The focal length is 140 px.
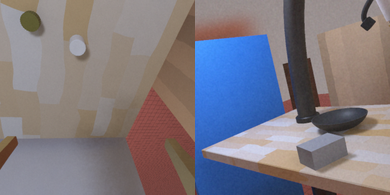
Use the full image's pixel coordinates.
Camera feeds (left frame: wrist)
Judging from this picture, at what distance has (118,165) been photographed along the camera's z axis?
406 millimetres

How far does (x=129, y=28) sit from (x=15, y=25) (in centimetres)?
18.5

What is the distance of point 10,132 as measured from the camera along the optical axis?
36.7cm

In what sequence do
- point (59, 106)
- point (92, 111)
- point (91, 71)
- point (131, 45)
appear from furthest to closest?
point (92, 111) → point (59, 106) → point (91, 71) → point (131, 45)

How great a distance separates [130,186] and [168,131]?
69.66 inches

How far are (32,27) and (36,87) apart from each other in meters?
0.119

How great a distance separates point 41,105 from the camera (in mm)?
329

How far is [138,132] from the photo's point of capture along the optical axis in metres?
1.811

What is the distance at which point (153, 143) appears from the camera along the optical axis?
202.0 centimetres

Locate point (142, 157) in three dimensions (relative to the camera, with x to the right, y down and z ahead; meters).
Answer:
(0.702, 0.930, 2.233)

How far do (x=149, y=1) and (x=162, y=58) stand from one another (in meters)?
0.114

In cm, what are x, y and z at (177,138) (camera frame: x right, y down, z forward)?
(115.7, 59.8, 205.3)

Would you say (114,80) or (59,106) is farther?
(59,106)

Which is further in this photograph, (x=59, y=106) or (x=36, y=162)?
(x=36, y=162)

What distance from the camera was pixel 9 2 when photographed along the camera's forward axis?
0.680ft

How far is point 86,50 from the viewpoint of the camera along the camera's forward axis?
10.43 inches

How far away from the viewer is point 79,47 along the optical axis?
23.1 cm
